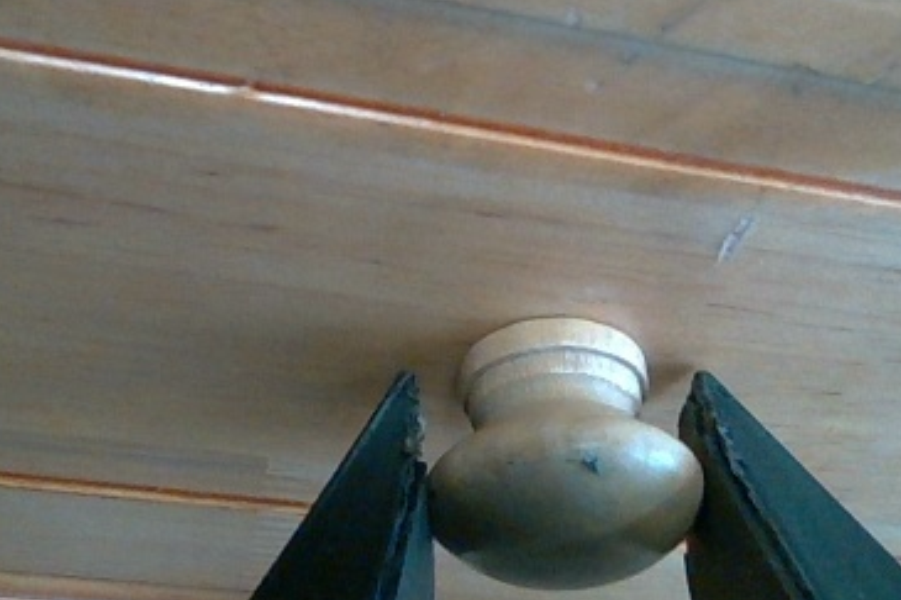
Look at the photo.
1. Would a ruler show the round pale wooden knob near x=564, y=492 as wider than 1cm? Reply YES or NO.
YES.
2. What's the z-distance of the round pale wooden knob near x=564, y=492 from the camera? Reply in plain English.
The camera sees the round pale wooden knob near x=564, y=492 at a depth of 8.1cm.
